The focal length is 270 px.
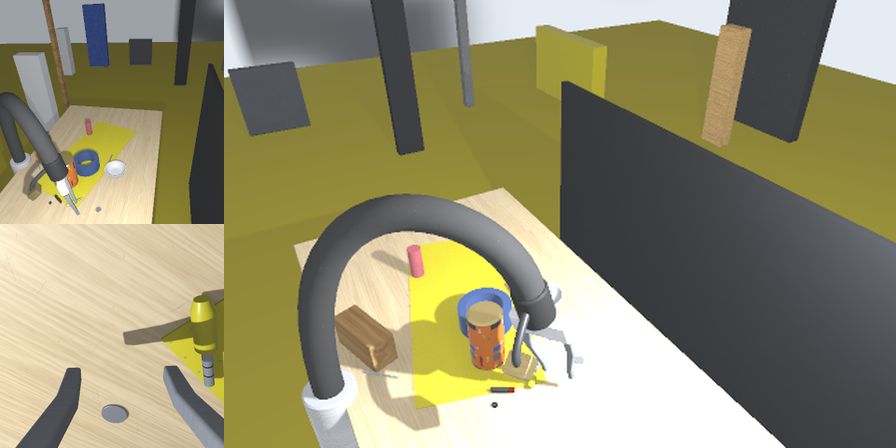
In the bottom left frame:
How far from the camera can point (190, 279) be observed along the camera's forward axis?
149 mm

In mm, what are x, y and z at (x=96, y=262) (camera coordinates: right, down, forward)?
(-9, -40, 149)

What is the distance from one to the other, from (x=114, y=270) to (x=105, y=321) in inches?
1.34

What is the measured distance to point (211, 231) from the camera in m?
0.134

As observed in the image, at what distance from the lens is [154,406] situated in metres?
0.207

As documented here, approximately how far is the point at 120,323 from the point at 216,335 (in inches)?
2.19

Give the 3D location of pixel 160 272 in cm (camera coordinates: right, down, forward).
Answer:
(2.6, -3.4, 14.8)

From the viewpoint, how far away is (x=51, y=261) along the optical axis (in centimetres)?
15.2

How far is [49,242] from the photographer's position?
5.75 inches

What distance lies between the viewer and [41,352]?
190 mm

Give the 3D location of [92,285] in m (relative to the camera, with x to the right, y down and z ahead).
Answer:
(-0.011, -0.029, 0.157)

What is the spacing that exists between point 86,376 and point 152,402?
0.053m

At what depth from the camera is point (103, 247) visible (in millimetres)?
144

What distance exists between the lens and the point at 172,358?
180 millimetres

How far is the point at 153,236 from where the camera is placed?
0.454 feet
